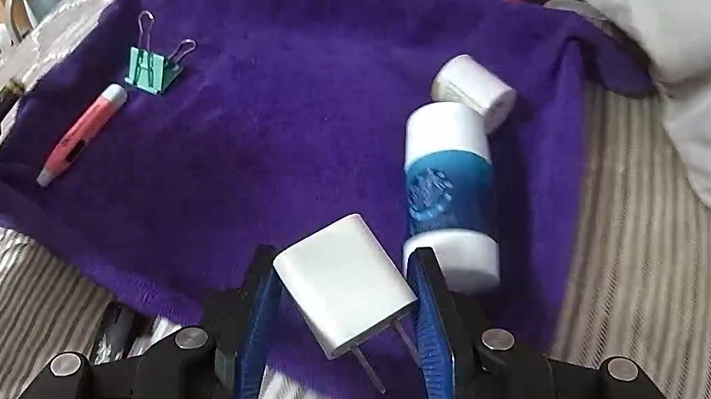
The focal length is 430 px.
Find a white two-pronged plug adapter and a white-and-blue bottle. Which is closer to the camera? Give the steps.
White two-pronged plug adapter: at (345, 284), depth ≈ 10.0 cm
White-and-blue bottle: at (448, 195), depth ≈ 15.2 cm
Compare the depths: 10.0 < 15.2
Closer: white two-pronged plug adapter
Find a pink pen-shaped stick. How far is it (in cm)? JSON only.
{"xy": [81, 142], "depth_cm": 24.6}
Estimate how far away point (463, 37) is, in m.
0.230
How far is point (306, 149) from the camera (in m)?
0.219
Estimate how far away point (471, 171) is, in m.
0.158
